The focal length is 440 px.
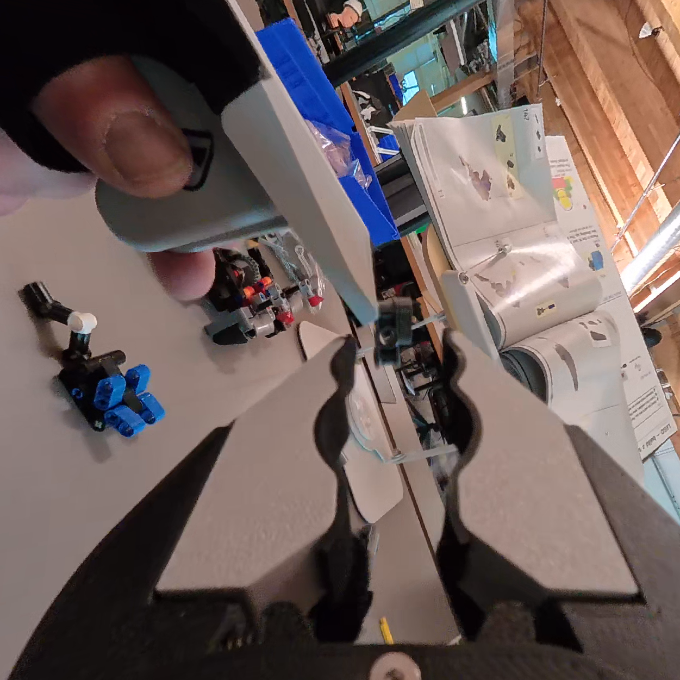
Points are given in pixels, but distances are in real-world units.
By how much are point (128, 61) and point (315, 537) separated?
0.108 m

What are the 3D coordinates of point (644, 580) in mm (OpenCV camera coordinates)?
(45, 35, 55)

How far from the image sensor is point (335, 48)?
16.565 ft

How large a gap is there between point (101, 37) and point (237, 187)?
36 mm

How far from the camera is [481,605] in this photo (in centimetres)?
7.0

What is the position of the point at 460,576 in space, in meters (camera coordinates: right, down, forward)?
(0.022, 0.042, 0.071)

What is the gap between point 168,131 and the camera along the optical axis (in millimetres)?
114

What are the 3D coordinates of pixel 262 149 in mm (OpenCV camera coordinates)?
(-16, -43, 110)

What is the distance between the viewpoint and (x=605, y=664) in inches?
1.81

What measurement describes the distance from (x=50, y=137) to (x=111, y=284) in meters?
0.165

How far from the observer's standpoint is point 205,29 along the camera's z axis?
10.0 cm

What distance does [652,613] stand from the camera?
51 millimetres

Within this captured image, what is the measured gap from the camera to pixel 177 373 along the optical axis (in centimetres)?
28.0

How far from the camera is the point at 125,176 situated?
0.371 feet

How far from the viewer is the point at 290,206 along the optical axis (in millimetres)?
116
